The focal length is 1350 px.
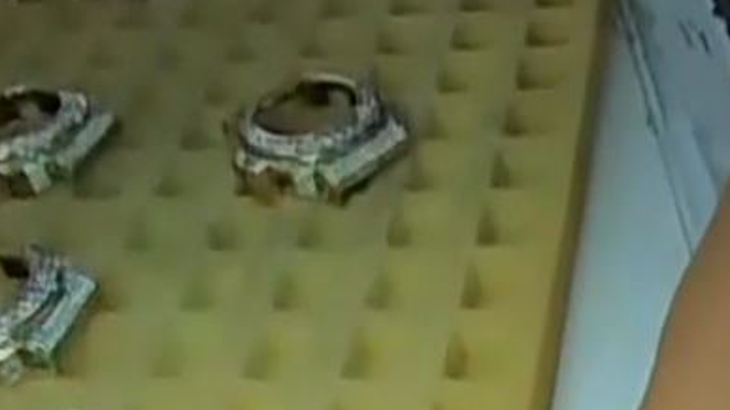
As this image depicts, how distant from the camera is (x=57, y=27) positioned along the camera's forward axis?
0.497 meters

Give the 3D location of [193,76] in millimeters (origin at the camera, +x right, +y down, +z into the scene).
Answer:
(-56, -42, 456)

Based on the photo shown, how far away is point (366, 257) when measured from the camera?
358mm

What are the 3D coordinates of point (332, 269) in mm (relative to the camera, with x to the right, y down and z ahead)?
(-8, 17, 360)

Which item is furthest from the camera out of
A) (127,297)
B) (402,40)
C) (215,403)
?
(402,40)

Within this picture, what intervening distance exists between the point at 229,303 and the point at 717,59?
0.180 meters

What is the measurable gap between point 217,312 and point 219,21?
15.8 centimetres

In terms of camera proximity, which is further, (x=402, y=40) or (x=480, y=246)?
(x=402, y=40)

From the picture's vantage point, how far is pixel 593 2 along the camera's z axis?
18.07 inches

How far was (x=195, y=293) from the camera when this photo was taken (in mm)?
361

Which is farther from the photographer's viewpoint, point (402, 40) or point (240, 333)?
point (402, 40)

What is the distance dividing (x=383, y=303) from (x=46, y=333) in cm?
8.4

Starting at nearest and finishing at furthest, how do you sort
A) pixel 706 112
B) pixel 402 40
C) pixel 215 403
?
1. pixel 215 403
2. pixel 706 112
3. pixel 402 40

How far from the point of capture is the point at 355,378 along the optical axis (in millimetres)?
327

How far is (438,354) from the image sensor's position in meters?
0.329

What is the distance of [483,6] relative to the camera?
0.460 m

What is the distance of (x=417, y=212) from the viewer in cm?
37.3

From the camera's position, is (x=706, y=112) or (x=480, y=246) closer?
(x=480, y=246)

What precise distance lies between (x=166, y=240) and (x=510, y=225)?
9.6 centimetres

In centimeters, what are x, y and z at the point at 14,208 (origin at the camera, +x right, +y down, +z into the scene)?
(-10.3, 0.1, 41.2)

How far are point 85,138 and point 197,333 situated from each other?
0.093 metres

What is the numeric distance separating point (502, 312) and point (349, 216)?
6.3 cm

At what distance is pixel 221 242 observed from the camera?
37.9cm
